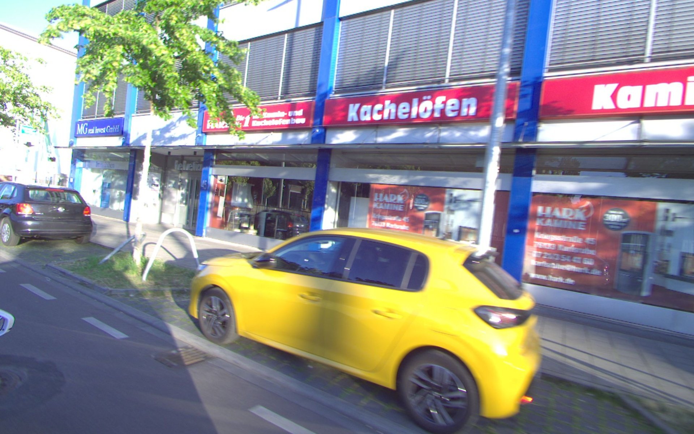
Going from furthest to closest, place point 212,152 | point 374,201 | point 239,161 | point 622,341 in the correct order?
point 239,161 > point 212,152 > point 374,201 > point 622,341

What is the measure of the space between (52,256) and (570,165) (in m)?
11.6

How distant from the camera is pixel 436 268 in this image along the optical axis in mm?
2965

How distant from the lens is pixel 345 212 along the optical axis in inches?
424

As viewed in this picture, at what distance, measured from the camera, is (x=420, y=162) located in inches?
393

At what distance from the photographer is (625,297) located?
646 cm

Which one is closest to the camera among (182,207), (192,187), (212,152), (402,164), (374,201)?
(374,201)

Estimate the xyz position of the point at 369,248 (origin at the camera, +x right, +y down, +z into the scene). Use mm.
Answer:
(195, 193, 3341)

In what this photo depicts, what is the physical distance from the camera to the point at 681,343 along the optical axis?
5656 mm

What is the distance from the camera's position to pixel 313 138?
9.72 m

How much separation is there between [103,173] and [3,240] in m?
10.2

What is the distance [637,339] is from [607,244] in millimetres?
1749

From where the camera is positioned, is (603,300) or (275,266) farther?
(603,300)

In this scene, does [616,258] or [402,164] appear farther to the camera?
[402,164]

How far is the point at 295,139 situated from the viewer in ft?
33.5

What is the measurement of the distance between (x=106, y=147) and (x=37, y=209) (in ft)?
26.1

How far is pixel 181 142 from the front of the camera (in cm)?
1306

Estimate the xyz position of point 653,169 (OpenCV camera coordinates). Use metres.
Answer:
(6.41, -1.15, 7.50)

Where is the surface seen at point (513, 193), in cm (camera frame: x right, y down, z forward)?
(340, -65, 737)

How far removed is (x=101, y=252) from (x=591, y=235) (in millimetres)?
10944

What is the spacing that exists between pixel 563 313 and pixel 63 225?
11302 millimetres

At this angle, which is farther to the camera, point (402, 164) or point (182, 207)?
point (182, 207)

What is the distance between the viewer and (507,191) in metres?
7.52
